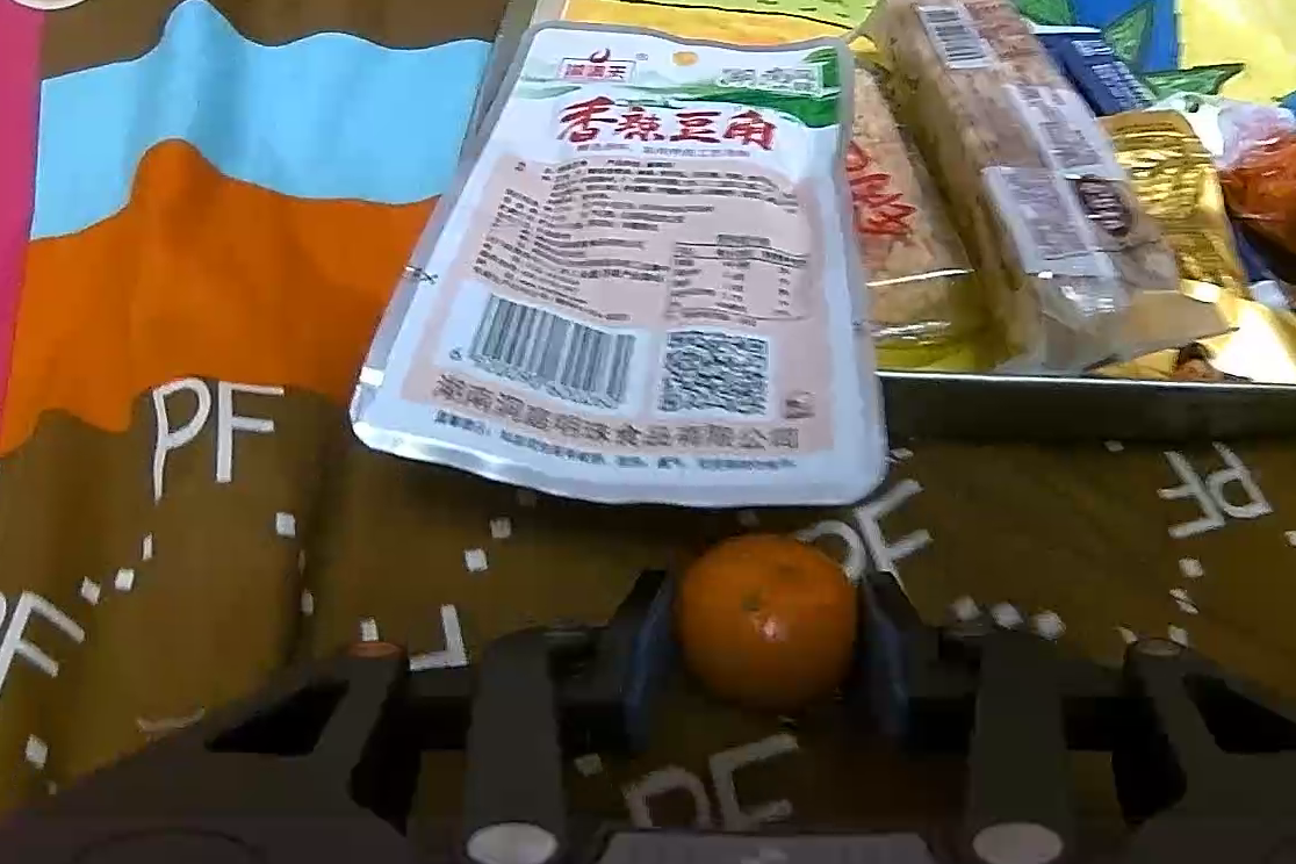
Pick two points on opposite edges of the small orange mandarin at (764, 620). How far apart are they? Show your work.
True size ≈ 3.0 cm
Edge pixels: (750, 709), (779, 535)
Size in the image = √((779 − 750)² + (709 − 535)²) = 176 px
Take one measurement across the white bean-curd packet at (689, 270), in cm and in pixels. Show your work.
True size ≈ 9.4 cm
Edge pixels: (420, 248), (862, 285)
Size in the image = √((862 − 420)² + (285 − 248)²) = 444 px
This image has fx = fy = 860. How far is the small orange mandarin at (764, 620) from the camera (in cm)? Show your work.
Distance from the camera = focal length × true size / size in the image = 860 × 3.0 / 176 = 14.7 cm
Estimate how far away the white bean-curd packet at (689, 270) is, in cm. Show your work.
Distance from the camera = focal length × true size / size in the image = 860 × 9.4 / 444 = 18.2 cm
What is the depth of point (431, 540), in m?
0.170
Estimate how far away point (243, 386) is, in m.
0.159
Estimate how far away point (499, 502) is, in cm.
18.1
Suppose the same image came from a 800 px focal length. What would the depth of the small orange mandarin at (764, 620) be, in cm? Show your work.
Distance from the camera = focal length × true size / size in the image = 800 × 3.0 / 176 = 13.6 cm
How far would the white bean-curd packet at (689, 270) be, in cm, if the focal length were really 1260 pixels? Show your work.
Distance from the camera = focal length × true size / size in the image = 1260 × 9.4 / 444 = 26.7 cm
